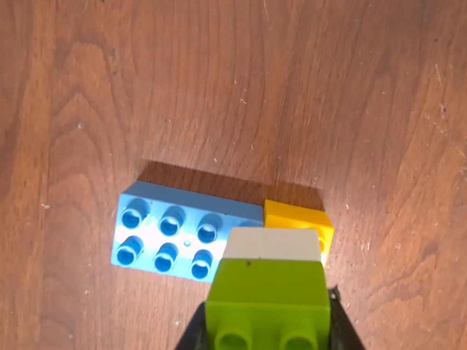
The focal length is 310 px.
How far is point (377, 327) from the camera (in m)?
0.17
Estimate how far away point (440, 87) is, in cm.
15.1
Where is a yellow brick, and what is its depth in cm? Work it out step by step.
Pixel: (285, 215)
Edge pixels: (265, 200), (331, 243)
Size in the image = √((331 - 265)² + (243 - 200)²) = 79 px
Actual size ≈ 3.6 cm
Depth = focal length · actual size / size in the image = 310 · 3.6 / 79 = 14.1 cm
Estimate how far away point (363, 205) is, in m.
0.16
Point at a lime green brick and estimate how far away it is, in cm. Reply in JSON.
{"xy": [267, 307], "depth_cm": 7.8}
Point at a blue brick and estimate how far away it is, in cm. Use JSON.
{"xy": [175, 225], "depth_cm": 13.4}
